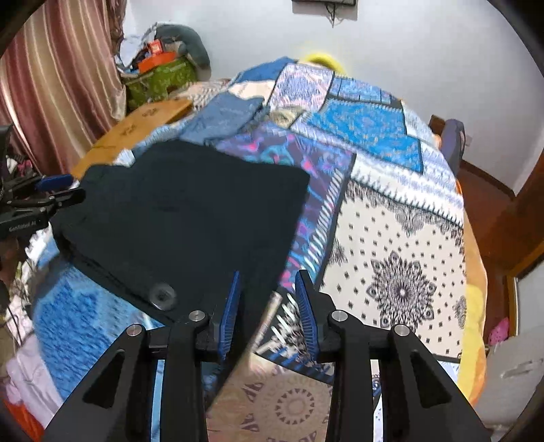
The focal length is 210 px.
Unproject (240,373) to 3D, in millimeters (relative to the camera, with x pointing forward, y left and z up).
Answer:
(114, 17, -98)

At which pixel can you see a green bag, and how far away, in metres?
(160,78), 1.088 metres

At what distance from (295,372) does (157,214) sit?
0.592 feet

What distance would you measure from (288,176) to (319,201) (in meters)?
0.05

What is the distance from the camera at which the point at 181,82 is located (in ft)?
4.14

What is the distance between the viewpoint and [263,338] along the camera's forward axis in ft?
0.44

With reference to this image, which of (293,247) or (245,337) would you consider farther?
(293,247)

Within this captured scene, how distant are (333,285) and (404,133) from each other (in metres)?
0.41

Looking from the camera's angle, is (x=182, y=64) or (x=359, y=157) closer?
(x=359, y=157)

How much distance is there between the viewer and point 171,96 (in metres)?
0.87

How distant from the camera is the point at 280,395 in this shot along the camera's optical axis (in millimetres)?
107

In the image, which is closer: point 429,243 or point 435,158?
point 429,243

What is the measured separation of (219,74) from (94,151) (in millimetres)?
1268

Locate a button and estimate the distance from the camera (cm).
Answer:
(162,295), 13.3 cm

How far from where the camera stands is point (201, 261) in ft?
0.51

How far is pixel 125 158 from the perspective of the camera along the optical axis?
399 mm

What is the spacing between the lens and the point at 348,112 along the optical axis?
0.45m

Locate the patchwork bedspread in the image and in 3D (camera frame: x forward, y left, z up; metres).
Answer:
(401, 238), at (0.241, -0.183, -0.017)

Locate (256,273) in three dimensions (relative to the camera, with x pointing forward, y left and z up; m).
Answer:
(0.160, 0.008, -0.037)

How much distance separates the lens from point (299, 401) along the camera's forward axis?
0.350ft
